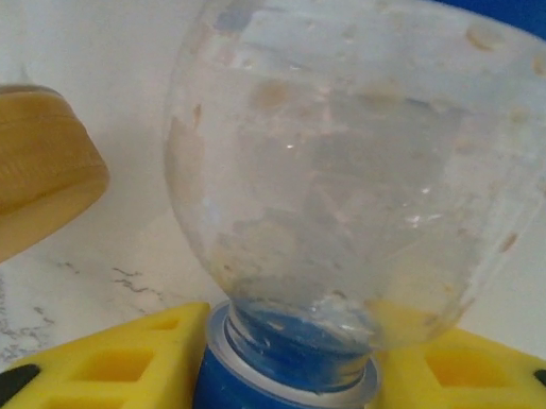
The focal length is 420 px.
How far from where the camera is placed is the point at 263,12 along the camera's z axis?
59mm

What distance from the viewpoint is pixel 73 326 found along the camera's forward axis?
10.0 centimetres

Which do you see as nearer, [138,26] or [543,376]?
[543,376]

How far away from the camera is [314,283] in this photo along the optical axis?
59 mm

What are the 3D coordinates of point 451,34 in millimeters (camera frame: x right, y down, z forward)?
(23, -22, 52)

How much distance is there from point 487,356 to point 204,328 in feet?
0.18

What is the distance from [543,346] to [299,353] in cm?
6.2

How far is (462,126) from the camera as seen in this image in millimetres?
52

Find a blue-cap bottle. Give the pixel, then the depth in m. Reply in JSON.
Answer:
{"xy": [368, 155], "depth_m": 0.052}

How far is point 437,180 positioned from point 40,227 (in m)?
0.07

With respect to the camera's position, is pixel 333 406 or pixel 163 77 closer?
pixel 333 406

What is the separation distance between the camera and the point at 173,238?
0.10 metres

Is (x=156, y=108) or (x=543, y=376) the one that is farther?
(x=156, y=108)

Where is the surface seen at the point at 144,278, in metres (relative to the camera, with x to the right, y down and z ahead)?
(-0.030, 0.017, 0.098)

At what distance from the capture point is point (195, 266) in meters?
0.10

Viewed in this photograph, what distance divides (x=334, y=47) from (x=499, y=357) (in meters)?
0.06

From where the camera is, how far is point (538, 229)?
3.54 inches

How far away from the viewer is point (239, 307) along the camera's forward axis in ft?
0.22
